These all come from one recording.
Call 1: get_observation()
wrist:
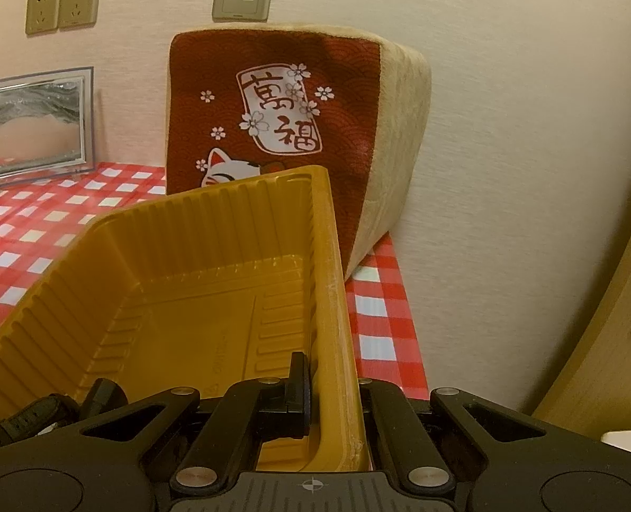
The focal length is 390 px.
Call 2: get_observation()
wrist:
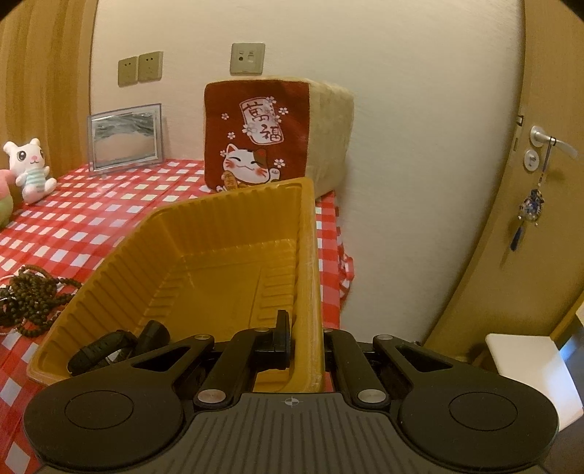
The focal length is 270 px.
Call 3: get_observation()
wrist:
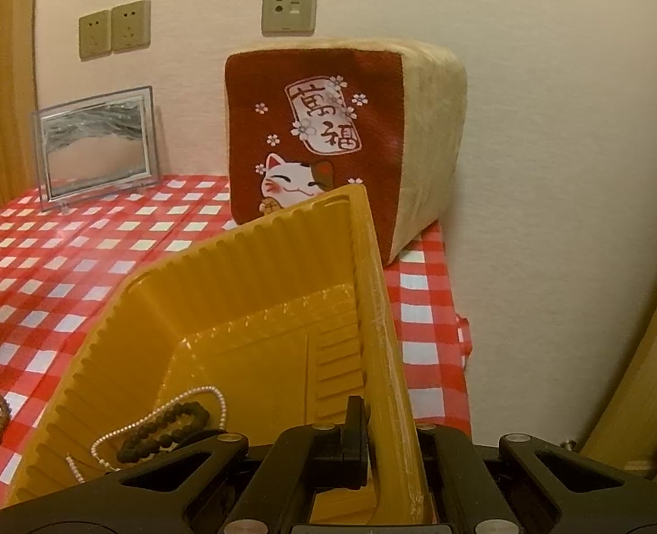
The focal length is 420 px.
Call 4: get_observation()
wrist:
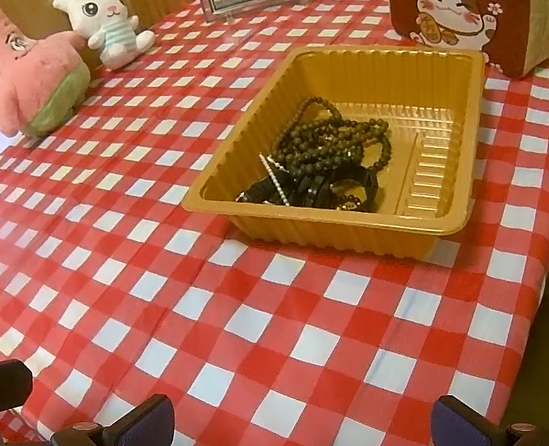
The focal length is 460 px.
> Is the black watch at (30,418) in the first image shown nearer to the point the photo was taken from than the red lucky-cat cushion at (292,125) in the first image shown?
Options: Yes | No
Yes
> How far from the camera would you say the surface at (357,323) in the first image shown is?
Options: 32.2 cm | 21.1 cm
32.2 cm
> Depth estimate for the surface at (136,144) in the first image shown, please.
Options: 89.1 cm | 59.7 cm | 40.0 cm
59.7 cm
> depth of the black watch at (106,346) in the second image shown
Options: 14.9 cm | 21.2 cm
14.9 cm
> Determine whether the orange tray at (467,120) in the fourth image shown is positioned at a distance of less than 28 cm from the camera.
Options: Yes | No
No
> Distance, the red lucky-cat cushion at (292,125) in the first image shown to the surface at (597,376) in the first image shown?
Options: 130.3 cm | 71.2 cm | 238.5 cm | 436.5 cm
71.2 cm
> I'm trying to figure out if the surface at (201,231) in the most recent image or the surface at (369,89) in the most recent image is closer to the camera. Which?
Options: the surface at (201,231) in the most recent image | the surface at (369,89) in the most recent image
the surface at (201,231) in the most recent image
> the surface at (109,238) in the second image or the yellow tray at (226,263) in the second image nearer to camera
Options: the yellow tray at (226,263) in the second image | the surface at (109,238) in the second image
the yellow tray at (226,263) in the second image
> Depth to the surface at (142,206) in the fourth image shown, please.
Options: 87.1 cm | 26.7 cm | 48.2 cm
48.2 cm
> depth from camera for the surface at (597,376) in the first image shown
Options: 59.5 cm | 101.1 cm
59.5 cm
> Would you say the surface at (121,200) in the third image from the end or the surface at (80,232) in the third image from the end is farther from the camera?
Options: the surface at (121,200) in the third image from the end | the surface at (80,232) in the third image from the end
the surface at (121,200) in the third image from the end
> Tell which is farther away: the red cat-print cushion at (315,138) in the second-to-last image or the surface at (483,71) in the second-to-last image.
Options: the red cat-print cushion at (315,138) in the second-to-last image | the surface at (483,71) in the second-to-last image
the surface at (483,71) in the second-to-last image
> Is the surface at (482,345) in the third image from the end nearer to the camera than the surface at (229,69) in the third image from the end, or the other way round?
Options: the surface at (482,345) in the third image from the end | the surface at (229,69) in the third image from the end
the surface at (229,69) in the third image from the end
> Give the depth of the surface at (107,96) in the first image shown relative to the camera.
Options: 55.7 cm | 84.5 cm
55.7 cm
